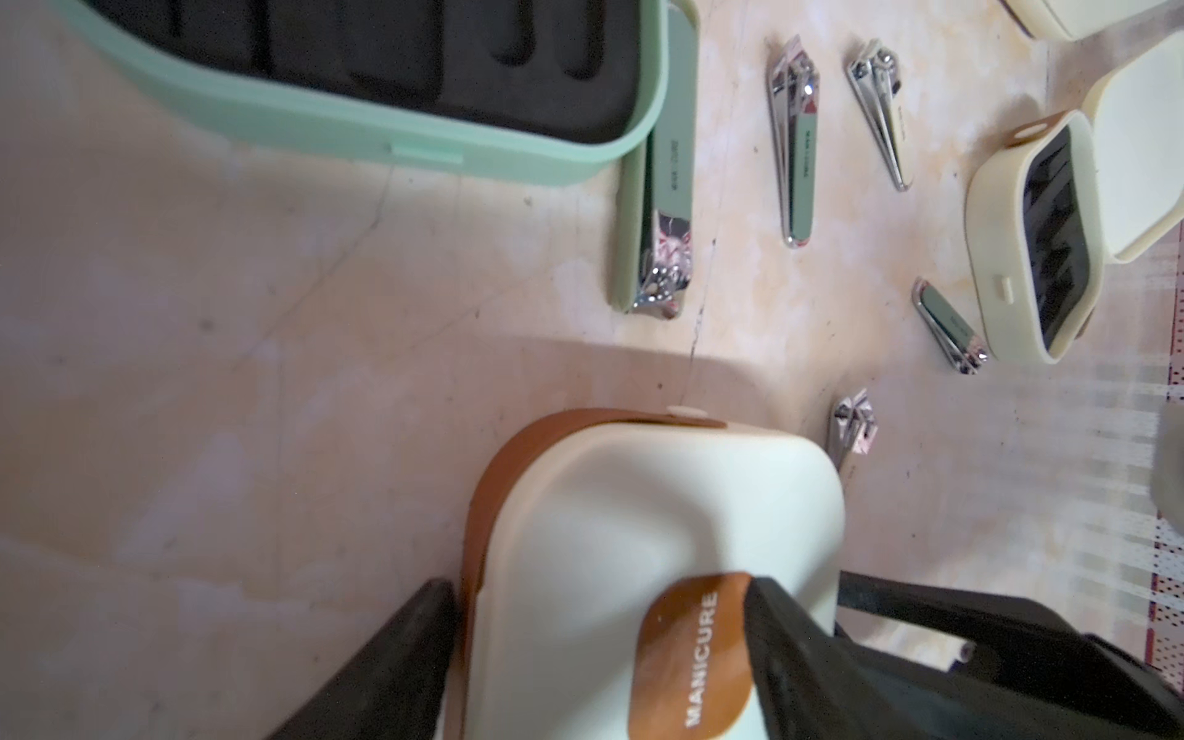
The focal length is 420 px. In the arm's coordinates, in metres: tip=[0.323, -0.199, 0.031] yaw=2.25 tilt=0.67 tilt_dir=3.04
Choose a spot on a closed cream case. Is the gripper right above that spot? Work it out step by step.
Closed cream case: at (641, 513)
Going straight down, the gripper lands at: (595, 600)
Offset right in the image ≈ 0.006 m
Offset up in the image ≈ 0.021 m
Image right, in the arm's axes = (cos(yaw), sin(yaw)) = (cos(2.25), sin(2.25)) = (-0.628, 0.778)
Image up, in the arm's axes = (-sin(yaw), cos(yaw)) = (-0.778, -0.628)
Move = offset right × image right + offset up × image up = 0.006 × (-0.628, 0.778) + 0.021 × (-0.778, -0.628) = (-0.020, -0.009) m
New position = tip + move = (0.323, -0.199) + (-0.020, -0.009) = (0.303, -0.208) m
Distance to move = √((-0.020)² + (-0.009)²) = 0.022 m
Lined up (within 0.02 m)? 0.022 ≥ 0.02, so no
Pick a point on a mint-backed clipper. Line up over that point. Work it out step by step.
Mint-backed clipper: at (666, 211)
Going straight down, the gripper lands at: (595, 600)
Offset right in the image ≈ 0.023 m
Offset up in the image ≈ 0.087 m
Image right, in the arm's axes = (cos(yaw), sin(yaw)) = (cos(2.25), sin(2.25)) = (-0.628, 0.778)
Image up, in the arm's axes = (-sin(yaw), cos(yaw)) = (-0.778, -0.628)
Move = offset right × image right + offset up × image up = 0.023 × (-0.628, 0.778) + 0.087 × (-0.778, -0.628) = (-0.082, -0.037) m
New position = tip + move = (0.323, -0.199) + (-0.082, -0.037) = (0.241, -0.236) m
Distance to move = √((-0.082)² + (-0.037)²) = 0.090 m
Lined up before the move (within 0.02 m)? 0.090 ≥ 0.02, so no
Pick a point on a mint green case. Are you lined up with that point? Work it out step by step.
Mint green case: at (320, 123)
Going straight down, the gripper lands at: (595, 600)
Offset right in the image ≈ -0.052 m
Offset up in the image ≈ 0.090 m
Image right, in the arm's axes = (cos(yaw), sin(yaw)) = (cos(2.25), sin(2.25)) = (-0.628, 0.778)
Image up, in the arm's axes = (-sin(yaw), cos(yaw)) = (-0.778, -0.628)
Move = offset right × image right + offset up × image up = -0.052 × (-0.628, 0.778) + 0.090 × (-0.778, -0.628) = (-0.037, -0.097) m
New position = tip + move = (0.323, -0.199) + (-0.037, -0.097) = (0.286, -0.296) m
Distance to move = √((-0.037)² + (-0.097)²) = 0.104 m
Lined up (within 0.02 m)? 0.104 ≥ 0.02, so no
